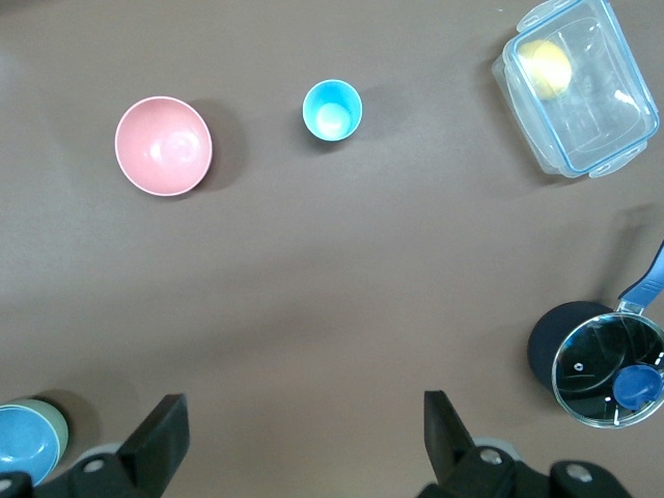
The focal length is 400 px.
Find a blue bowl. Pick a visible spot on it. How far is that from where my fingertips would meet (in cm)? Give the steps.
Where the fingertips would meet: at (308, 396), depth ≈ 16.4 cm
Blue bowl: at (333, 104), depth ≈ 58.3 cm
Ahead = object depth − fingertip depth = 58.3 − 16.4 = 41.9 cm
Right of the fingertips ≈ 0.9 cm
Down from the fingertips ≈ -27.3 cm
Total distance = √(ahead² + right² + down²) = √(41.9² + 0.9² + (-27.3)²) = 50.0 cm
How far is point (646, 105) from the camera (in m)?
0.53
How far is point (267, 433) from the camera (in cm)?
66.9
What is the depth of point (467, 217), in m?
0.61
